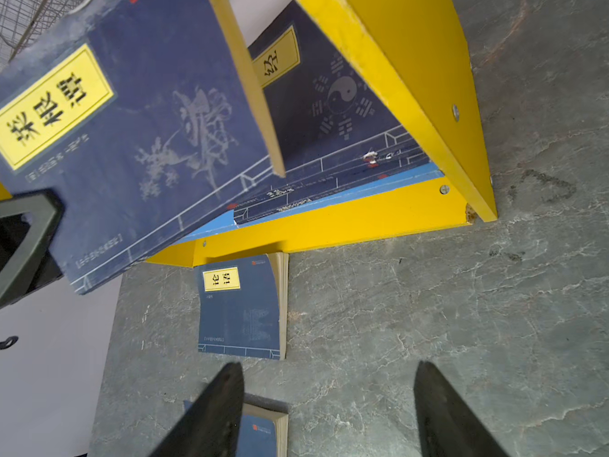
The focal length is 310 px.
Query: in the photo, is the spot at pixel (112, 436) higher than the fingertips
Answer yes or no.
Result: no
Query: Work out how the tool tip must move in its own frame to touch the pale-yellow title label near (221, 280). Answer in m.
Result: left 0.168, down 0.225 and forward 0.322
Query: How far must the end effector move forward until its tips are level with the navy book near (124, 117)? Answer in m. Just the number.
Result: 0.111
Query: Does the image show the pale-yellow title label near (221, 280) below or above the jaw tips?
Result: above
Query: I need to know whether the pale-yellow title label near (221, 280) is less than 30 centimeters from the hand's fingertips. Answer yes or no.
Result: no
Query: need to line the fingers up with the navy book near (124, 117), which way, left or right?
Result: left
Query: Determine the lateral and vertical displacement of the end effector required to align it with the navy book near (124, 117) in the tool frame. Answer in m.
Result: left 0.114 and up 0.053
